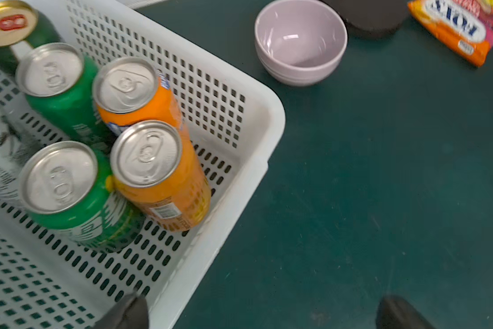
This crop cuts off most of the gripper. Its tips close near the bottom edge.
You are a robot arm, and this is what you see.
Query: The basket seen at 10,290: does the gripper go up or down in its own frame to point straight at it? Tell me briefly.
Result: It's down in the gripper's frame.
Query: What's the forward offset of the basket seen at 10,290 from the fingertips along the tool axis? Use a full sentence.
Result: Only counting the approach direction, the basket is forward of the fingertip plane by 3.9 in.
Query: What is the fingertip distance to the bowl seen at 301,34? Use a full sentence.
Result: From the end effector fingertips to the bowl it is 14.0 in.
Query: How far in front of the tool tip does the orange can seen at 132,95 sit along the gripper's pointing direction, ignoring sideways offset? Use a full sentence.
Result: The orange can seen at 132,95 lies ahead of the gripper tips, along the gripper axis, by 6.8 in.
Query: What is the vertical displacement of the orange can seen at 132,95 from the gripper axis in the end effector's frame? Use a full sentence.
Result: In the wrist view, the vertical jog that puts the tool tip in line with the orange can seen at 132,95 is 0.4 in up.
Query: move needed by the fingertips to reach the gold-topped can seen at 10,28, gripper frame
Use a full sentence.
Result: In the end effector's own frame, reaching the gold-topped can seen at 10,28 takes a move of 8.9 in left, 2.1 in up and 8.6 in forward.
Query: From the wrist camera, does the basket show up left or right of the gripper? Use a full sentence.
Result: Aligning the TCP with the basket requires a shift to the left.
